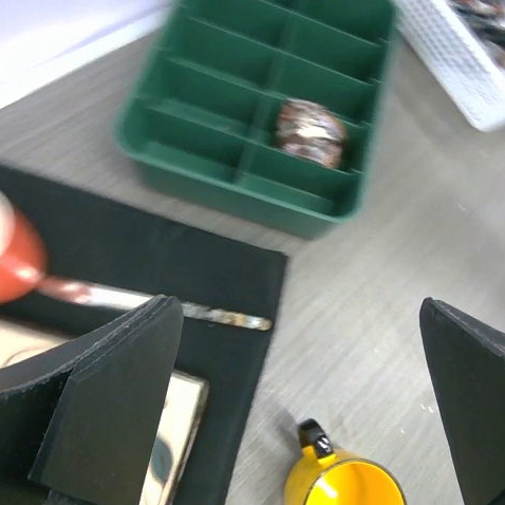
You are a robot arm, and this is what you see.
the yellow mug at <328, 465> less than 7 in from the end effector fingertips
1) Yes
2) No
2
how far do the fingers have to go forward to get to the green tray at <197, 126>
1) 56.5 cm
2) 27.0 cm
2
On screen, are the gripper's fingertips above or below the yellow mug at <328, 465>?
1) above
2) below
1
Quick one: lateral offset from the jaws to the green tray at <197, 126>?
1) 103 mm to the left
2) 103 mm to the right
1
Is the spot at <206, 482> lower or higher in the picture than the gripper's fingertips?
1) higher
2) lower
2
